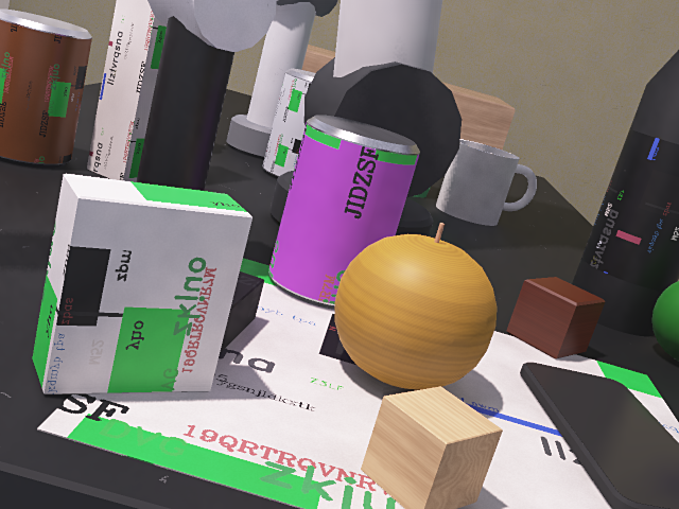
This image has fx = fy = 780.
proximity winner the mug at x=482, y=183 vs the can at x=338, y=204: The can
the box at x=137, y=287 distance from viewpoint: 31.6 centimetres
measured depth of the block at x=555, y=316: 51.3 centimetres
